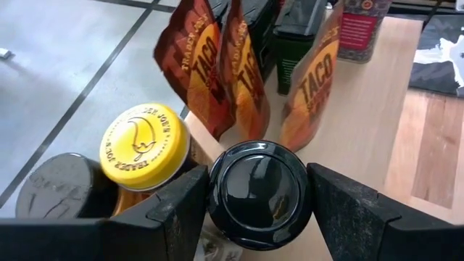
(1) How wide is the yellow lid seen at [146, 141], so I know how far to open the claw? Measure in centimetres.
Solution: 4.6 cm wide.
